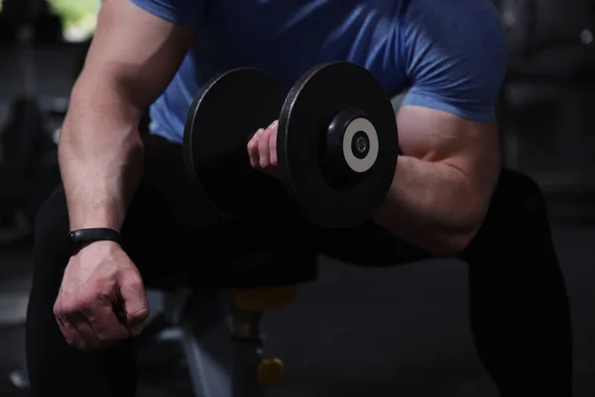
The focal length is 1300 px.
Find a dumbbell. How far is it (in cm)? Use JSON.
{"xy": [306, 145], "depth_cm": 173.4}
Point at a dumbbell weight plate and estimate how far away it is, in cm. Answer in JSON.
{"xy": [342, 153], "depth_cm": 174.5}
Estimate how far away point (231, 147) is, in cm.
191.7
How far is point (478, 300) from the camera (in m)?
2.15
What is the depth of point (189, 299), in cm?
221.7
